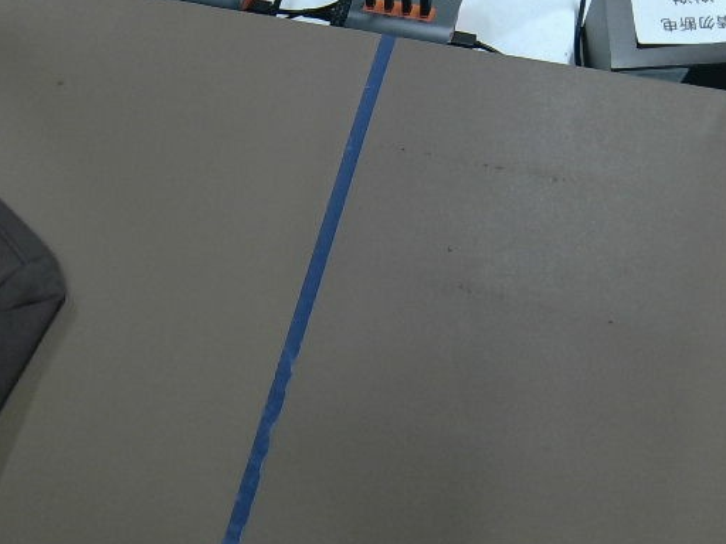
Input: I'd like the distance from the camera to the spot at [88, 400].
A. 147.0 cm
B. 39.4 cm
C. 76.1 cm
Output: B
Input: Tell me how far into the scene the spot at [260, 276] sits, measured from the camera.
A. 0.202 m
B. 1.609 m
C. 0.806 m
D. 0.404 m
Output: D
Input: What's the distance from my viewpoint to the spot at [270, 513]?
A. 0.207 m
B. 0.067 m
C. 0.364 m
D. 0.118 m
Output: C
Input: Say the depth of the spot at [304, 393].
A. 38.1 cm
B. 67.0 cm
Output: A
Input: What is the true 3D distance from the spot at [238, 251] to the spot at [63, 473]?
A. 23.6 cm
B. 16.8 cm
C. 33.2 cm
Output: B
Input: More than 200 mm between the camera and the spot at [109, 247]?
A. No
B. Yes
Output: B
